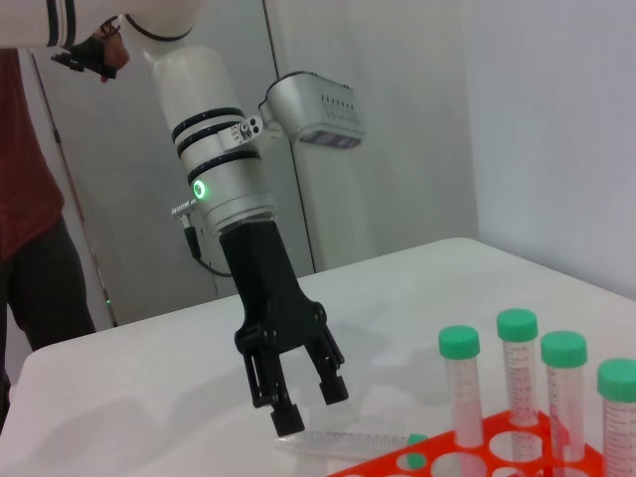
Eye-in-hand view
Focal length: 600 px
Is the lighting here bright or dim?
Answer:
Fairly bright and even.
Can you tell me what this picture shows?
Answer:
A white robot arm with a black gripper reaches down over a white table holding clear tubes with green caps and a red rack, while a person stands at the left edge.
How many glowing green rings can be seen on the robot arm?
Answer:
There is one glowing green ring on the arm.
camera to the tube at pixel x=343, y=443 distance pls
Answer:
43.1 cm.
